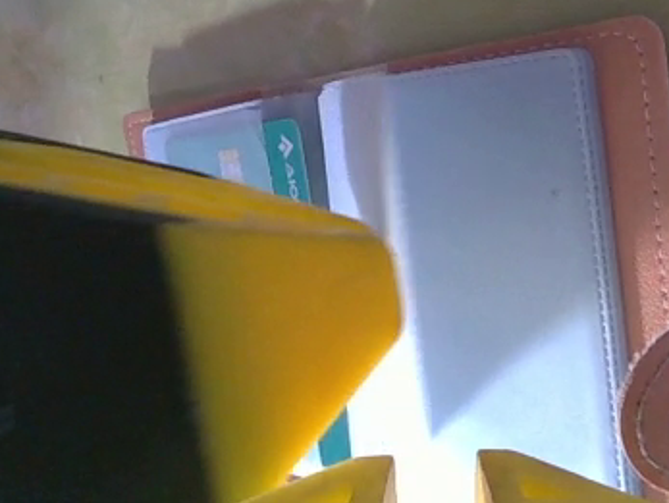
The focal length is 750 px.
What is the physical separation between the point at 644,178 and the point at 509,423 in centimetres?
5.5

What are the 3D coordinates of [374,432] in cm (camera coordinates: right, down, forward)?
(1.0, 4.1, 17.5)

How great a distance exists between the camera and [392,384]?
167mm

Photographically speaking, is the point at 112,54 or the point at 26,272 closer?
the point at 26,272

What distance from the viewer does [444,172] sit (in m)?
0.14

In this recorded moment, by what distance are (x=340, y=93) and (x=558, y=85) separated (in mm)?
52

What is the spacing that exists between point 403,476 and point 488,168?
75 mm

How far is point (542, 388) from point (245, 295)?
0.253 feet

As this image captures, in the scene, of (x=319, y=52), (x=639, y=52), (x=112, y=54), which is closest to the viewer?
(x=639, y=52)

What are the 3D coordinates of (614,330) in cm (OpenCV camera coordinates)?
(5.0, 1.4, 13.1)

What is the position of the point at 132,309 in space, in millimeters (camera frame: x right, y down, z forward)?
(-21, 6, 81)

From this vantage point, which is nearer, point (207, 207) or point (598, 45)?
point (207, 207)

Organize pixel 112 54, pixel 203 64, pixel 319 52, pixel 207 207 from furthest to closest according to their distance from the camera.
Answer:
pixel 112 54 > pixel 203 64 > pixel 319 52 > pixel 207 207

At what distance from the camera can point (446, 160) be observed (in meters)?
0.14

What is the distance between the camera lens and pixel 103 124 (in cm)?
24.7

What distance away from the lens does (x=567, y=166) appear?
0.421 feet

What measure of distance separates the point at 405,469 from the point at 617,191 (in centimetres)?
8.1

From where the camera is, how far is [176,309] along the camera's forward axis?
8.2 cm

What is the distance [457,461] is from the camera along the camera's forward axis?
159 millimetres

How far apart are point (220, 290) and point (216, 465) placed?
19 millimetres

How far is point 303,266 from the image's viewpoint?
91 millimetres

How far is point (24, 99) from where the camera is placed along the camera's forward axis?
0.28 metres
